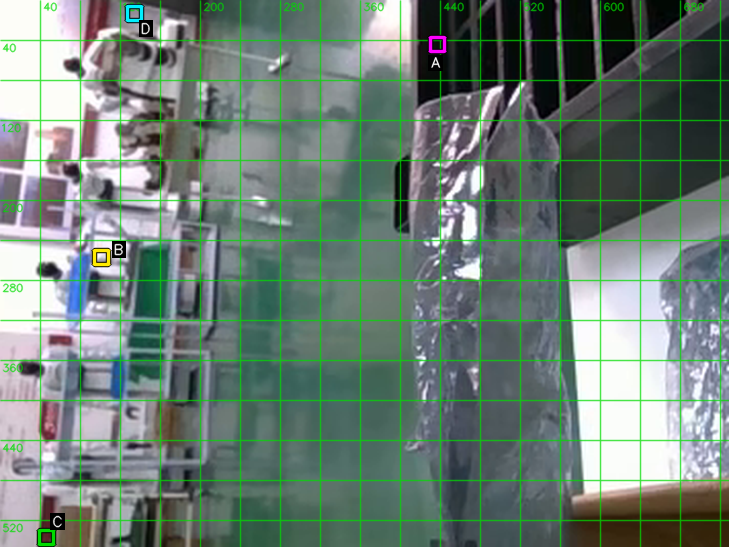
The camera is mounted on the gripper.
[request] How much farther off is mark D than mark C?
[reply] roughly 1.15m
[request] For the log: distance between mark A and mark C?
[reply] roughly 7.29m
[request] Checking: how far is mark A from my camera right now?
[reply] roughly 0.67m
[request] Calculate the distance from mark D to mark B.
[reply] roughly 2.89m
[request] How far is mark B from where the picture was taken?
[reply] roughly 6.60m
